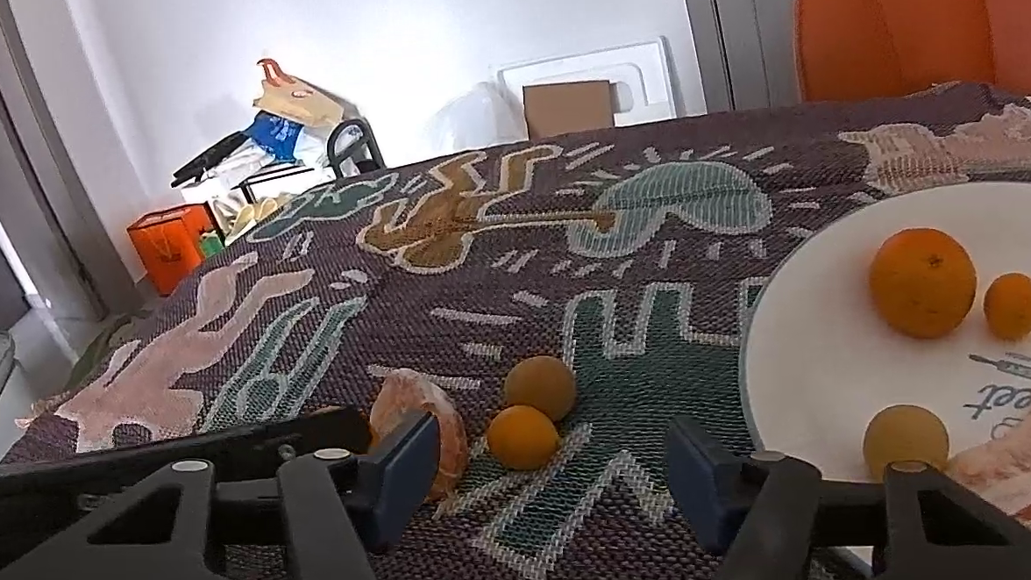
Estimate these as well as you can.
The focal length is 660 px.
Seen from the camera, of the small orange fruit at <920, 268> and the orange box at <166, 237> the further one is the orange box.
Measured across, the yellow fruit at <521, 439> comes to 2.5 cm.
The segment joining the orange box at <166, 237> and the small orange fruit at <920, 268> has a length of 263.7 cm.
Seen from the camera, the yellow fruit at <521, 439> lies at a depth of 22.8 cm.
